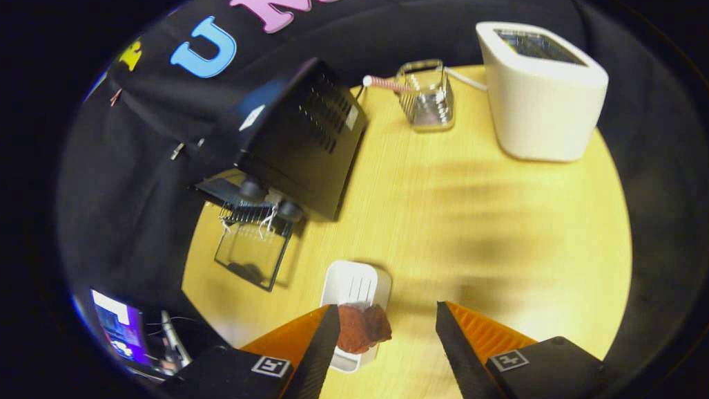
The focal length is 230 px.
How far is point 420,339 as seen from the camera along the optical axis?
210mm

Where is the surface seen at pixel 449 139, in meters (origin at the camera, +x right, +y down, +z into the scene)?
(0.148, -0.114, 0.329)

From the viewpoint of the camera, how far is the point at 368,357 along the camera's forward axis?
208 millimetres

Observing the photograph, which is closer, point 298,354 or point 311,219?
point 298,354

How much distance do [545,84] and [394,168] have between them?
0.875 ft

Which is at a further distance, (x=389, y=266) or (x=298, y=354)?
(x=389, y=266)

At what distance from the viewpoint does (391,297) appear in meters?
0.259

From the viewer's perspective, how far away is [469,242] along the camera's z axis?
0.240 meters

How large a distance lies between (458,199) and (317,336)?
25.2cm

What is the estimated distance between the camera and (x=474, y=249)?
0.763 ft

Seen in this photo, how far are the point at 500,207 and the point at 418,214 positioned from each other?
11.0 cm

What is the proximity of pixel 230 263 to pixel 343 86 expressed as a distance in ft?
1.653

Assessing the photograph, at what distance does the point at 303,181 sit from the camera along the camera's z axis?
295mm

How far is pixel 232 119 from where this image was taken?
33.4 centimetres

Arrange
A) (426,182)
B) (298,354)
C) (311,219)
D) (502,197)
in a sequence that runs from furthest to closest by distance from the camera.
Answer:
(311,219), (426,182), (502,197), (298,354)

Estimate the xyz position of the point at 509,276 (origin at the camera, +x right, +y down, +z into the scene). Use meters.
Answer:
(0.170, 0.096, 0.193)

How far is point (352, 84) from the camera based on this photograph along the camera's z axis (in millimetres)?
634

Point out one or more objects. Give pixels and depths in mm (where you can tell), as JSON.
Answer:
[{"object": "lit screen", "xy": [115, 324]}, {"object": "clear glass holder", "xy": [426, 96]}, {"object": "black toaster oven", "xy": [300, 137], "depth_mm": 285}, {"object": "small white tray", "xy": [353, 297], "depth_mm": 265}, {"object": "white slot toaster", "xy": [542, 93], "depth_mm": 131}, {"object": "round yellow table", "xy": [473, 234], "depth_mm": 242}]
